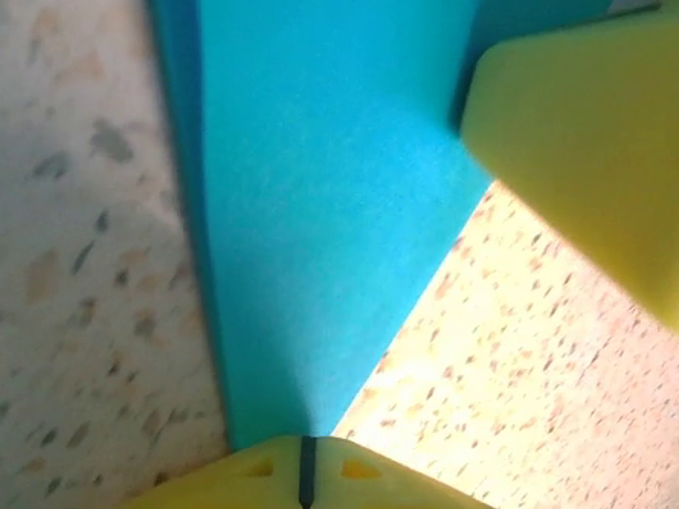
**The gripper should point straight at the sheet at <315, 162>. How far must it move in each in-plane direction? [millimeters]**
right 1, up 50

